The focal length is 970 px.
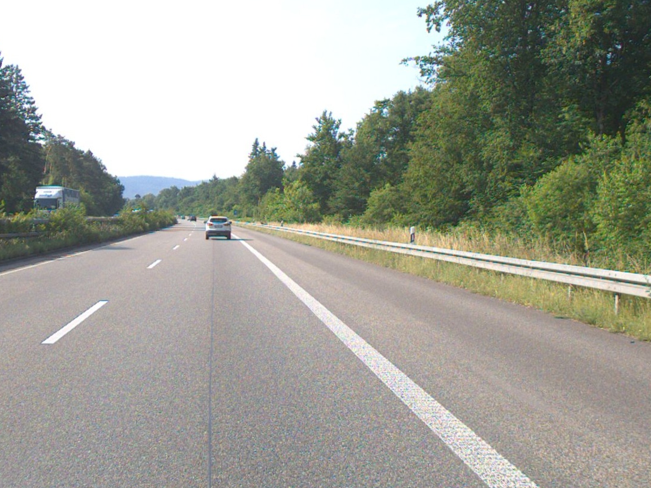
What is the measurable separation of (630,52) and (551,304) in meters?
49.9

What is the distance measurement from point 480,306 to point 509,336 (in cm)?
430

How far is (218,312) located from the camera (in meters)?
15.3

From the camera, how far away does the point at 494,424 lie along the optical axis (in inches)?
289

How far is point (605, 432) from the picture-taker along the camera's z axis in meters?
7.23

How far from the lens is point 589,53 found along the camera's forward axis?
60891mm

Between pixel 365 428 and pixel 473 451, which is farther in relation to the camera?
pixel 365 428

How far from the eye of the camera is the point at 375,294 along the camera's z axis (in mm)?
19470

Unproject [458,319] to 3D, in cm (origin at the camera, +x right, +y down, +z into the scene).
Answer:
(198, 108, 1483)

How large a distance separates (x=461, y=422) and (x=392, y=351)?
3.78 meters

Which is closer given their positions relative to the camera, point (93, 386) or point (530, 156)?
point (93, 386)

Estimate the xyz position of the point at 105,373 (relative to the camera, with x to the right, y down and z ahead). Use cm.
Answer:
(-211, 119, 921)

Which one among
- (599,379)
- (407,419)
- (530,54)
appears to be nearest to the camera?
(407,419)

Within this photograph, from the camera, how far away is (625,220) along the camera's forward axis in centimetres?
3986

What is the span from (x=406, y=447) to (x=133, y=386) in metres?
3.07

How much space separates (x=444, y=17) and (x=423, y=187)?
1230 centimetres

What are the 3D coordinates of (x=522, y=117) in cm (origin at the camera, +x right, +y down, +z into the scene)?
(1290, -795, 6472)

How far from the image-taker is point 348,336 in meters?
12.5

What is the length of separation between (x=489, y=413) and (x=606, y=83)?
2261 inches

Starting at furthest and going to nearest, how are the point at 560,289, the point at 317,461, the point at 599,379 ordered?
the point at 560,289
the point at 599,379
the point at 317,461

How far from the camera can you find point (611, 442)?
6923 millimetres

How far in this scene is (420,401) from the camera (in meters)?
8.16
